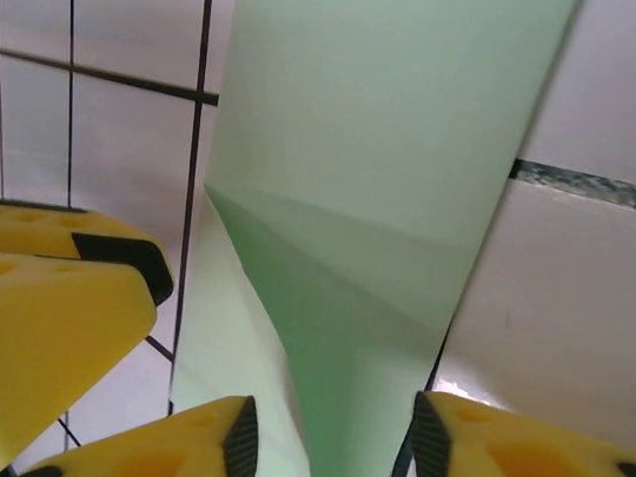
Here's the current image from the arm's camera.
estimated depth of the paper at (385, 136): 10.9 cm.
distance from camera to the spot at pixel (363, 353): 12.1 cm.
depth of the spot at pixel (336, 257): 12.3 cm.
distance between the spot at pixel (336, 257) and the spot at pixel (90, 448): 7.2 cm.
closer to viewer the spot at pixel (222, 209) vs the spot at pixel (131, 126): The spot at pixel (222, 209).
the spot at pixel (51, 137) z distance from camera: 23.8 cm.
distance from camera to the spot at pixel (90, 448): 7.0 cm.
